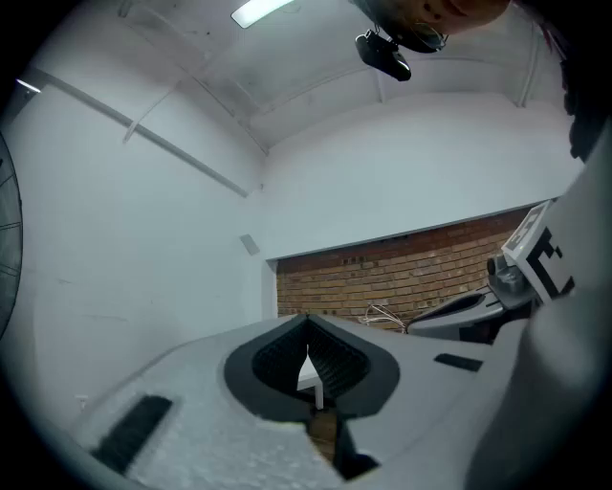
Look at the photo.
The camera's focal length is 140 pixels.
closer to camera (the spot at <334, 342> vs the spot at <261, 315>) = spot at <334, 342>
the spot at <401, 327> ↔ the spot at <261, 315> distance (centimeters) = 115.7
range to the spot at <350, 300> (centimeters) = 108.8
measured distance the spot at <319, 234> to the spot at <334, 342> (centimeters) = 113.4
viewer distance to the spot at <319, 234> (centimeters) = 119.6
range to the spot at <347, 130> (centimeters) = 135.7
